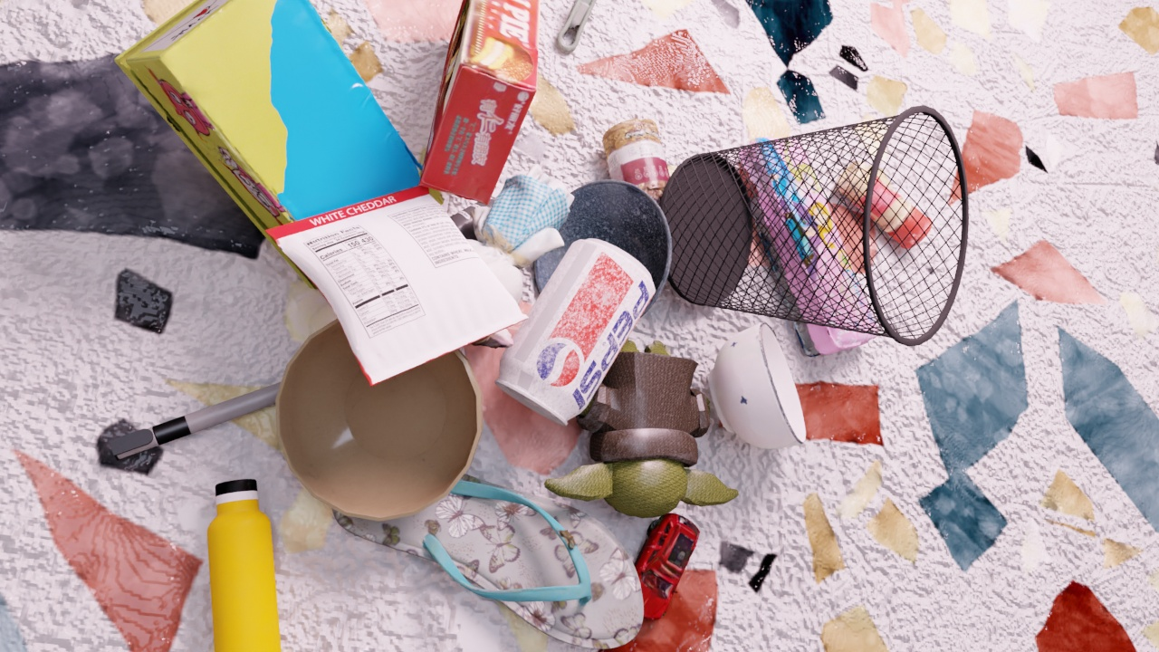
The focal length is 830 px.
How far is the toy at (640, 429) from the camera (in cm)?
71.0
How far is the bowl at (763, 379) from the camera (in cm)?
75.2
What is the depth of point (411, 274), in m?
0.570
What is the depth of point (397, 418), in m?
0.597
